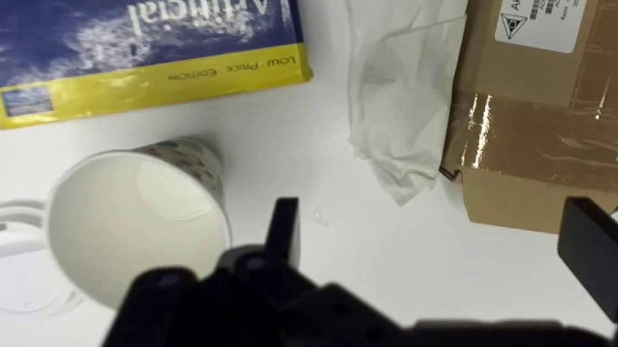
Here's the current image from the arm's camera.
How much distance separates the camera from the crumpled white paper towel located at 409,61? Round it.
34 centimetres
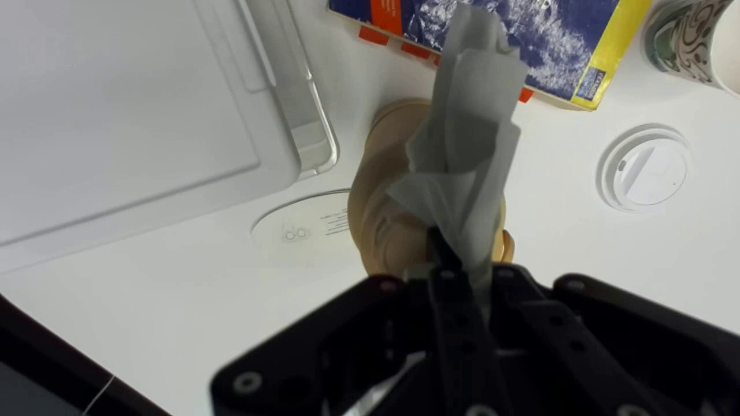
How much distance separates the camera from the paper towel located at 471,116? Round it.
15 centimetres
